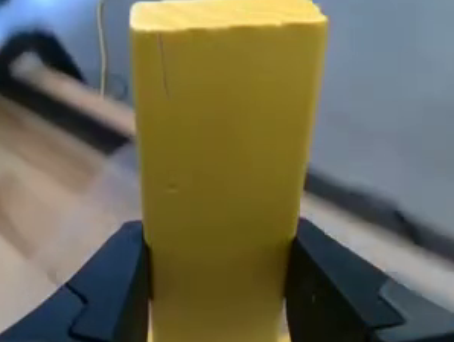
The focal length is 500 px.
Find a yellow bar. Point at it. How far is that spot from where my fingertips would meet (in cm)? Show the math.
Where the fingertips would meet: at (211, 242), depth ≈ 10.9 cm
Yellow bar: at (226, 171), depth ≈ 8.8 cm
Ahead = object depth − fingertip depth = 8.8 − 10.9 = -2.1 cm
Right of the fingertips ≈ 0.1 cm
Down from the fingertips ≈ -1.6 cm
Distance = √(ahead² + right² + down²) = √((-2.1)² + 0.1² + (-1.6)²) = 2.6 cm
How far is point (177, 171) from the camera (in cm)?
8.8
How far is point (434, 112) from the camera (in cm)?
136.2
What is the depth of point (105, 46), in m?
1.875
